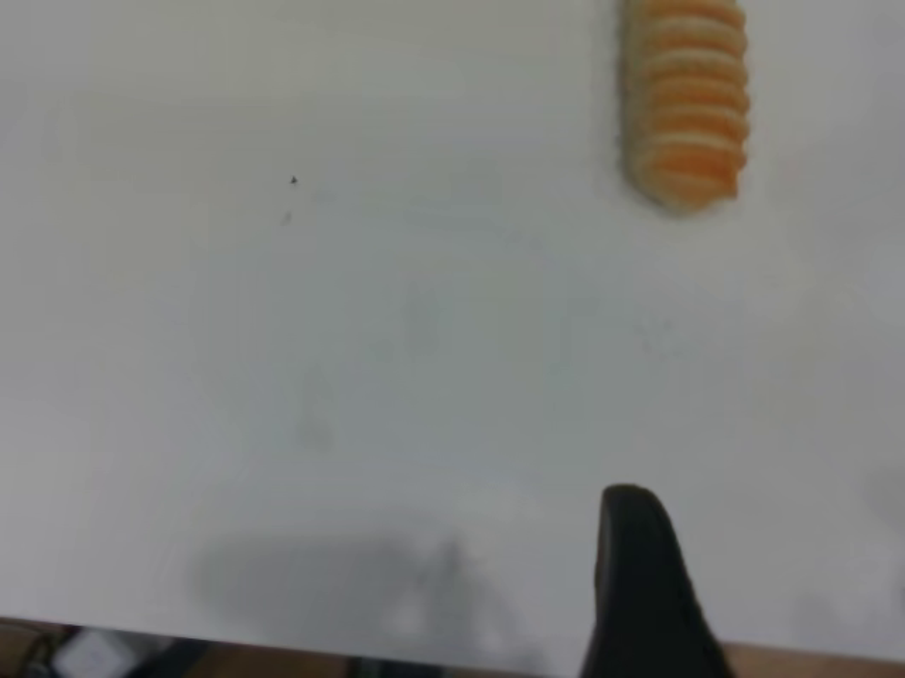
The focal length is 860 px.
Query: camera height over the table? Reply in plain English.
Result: It's 16.9 in up.
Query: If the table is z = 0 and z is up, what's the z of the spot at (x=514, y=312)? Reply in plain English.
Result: It's 0.0 in up.
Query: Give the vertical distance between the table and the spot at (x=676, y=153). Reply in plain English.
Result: Its height is 1.4 in.
